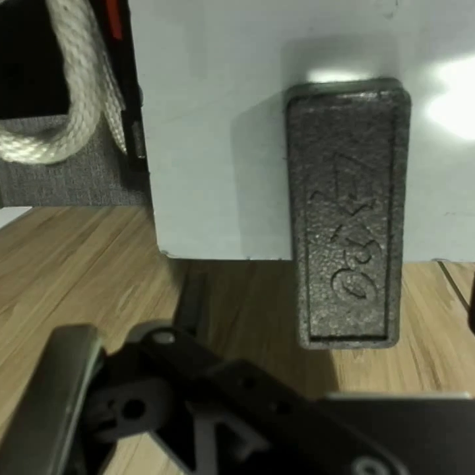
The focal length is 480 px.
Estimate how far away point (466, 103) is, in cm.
21.4
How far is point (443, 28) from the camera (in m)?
0.204
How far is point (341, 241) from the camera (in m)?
0.220
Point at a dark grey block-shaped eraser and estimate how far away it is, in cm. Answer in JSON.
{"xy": [348, 211], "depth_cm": 21.3}
